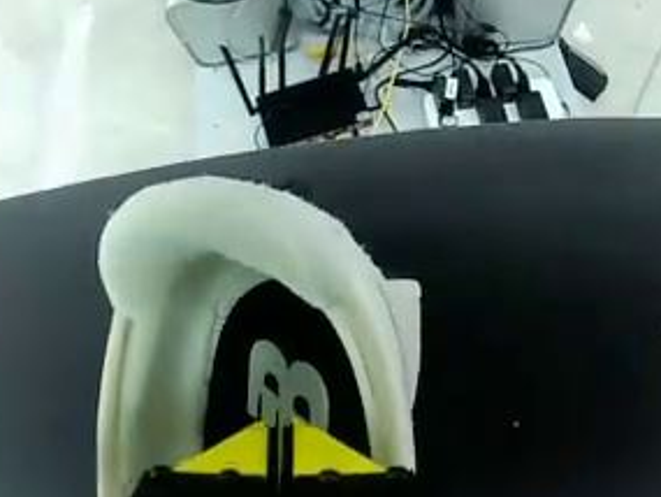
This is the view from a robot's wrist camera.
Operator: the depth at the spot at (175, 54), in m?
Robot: It's roughly 1.126m from the lens.
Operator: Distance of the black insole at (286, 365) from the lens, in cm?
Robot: It's roughly 14.1cm from the lens.
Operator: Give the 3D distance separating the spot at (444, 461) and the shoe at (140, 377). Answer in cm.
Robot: It's about 12.2cm.
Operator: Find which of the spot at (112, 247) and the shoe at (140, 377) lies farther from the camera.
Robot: The shoe at (140, 377) is further away.
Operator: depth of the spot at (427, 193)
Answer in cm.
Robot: 20.2cm from the camera.
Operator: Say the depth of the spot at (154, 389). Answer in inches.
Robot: It's 4.8in away.
